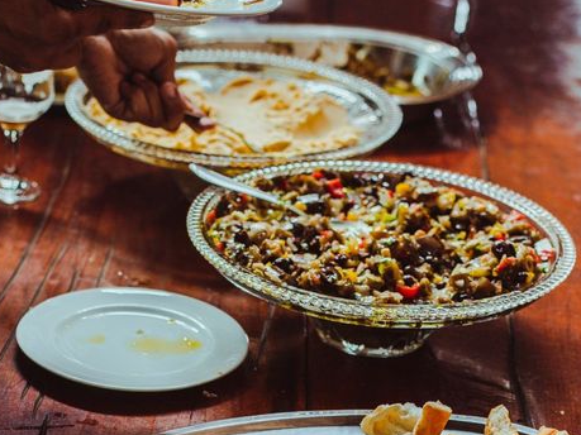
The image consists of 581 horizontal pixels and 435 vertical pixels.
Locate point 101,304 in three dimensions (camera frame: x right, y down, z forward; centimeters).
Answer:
(-23, 11, 141)

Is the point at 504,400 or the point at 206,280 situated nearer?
the point at 504,400

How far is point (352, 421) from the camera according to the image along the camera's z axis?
1146 mm

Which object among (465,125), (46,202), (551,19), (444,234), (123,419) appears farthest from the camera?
(551,19)

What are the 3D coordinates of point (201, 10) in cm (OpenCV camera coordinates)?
(-9, -22, 121)

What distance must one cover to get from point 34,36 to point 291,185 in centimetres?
42

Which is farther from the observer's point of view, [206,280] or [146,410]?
[206,280]

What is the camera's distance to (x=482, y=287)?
4.30ft

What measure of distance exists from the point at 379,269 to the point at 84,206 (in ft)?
2.06

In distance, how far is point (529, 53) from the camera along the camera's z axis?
271 cm

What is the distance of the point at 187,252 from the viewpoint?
5.45 ft

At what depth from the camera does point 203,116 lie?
1769 mm

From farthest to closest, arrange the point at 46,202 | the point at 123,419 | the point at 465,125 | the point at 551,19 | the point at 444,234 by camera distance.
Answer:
the point at 551,19 → the point at 465,125 → the point at 46,202 → the point at 444,234 → the point at 123,419

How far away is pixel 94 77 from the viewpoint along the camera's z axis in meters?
1.74

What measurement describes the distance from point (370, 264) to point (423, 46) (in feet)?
3.77

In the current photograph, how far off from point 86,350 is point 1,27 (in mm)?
399

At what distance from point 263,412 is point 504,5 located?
2.10 meters

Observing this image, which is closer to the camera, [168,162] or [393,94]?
[168,162]

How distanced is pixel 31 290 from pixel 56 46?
1.07 feet

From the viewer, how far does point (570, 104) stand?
2390 mm

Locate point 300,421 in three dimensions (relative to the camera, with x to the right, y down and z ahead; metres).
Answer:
(0.01, 0.21, 1.14)

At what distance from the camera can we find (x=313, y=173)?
1.60 meters

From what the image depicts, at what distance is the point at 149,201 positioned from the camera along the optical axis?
1830mm
